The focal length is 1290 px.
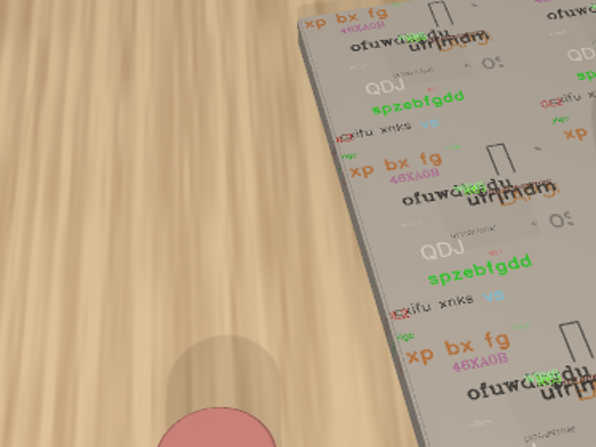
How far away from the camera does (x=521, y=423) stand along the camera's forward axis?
1.281 ft

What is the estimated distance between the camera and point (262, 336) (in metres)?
0.430

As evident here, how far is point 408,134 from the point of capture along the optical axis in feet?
1.534

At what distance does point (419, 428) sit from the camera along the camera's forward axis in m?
0.394

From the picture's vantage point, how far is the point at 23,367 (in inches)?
16.77

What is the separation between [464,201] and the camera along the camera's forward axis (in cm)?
44.6

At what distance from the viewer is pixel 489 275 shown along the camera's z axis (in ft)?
1.398

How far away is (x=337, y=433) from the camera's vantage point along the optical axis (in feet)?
1.332
